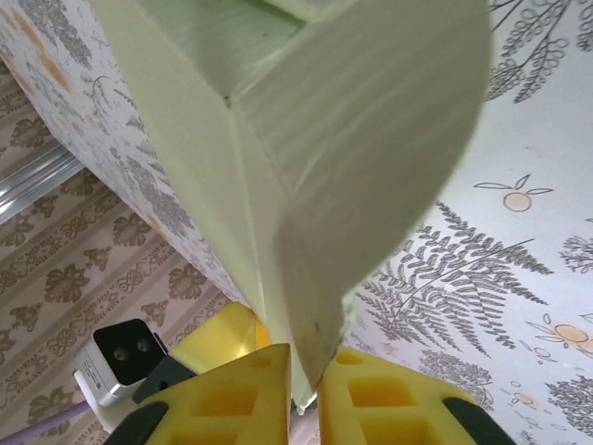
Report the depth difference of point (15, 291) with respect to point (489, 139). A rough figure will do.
Depth difference is 19 in.
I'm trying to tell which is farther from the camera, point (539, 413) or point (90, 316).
Point (90, 316) is more distant.
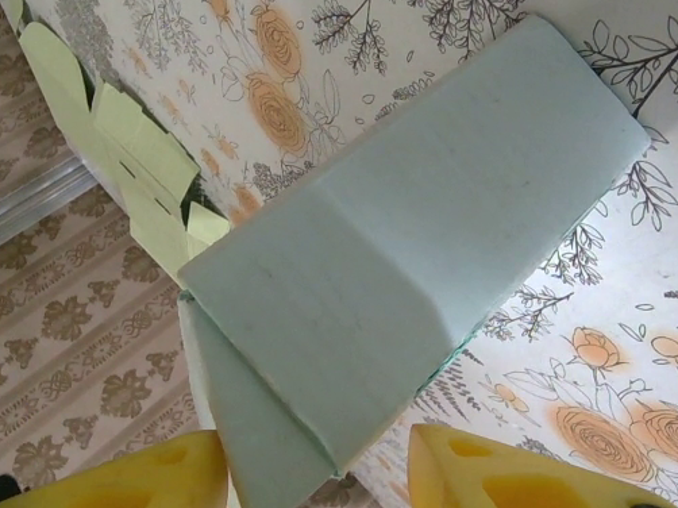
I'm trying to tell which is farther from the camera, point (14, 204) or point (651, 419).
Point (14, 204) is more distant.
